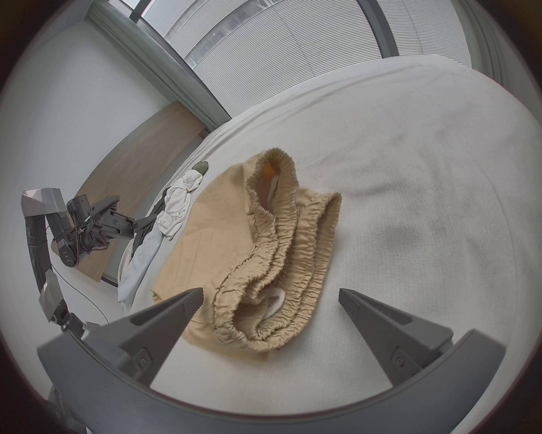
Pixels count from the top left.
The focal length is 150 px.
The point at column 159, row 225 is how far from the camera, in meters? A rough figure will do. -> 0.41
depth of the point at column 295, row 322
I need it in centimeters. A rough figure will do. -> 9
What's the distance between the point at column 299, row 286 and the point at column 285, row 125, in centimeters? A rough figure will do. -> 37
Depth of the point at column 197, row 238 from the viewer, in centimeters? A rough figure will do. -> 20
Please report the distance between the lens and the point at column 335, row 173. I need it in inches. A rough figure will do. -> 6
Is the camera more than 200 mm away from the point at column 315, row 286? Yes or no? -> No
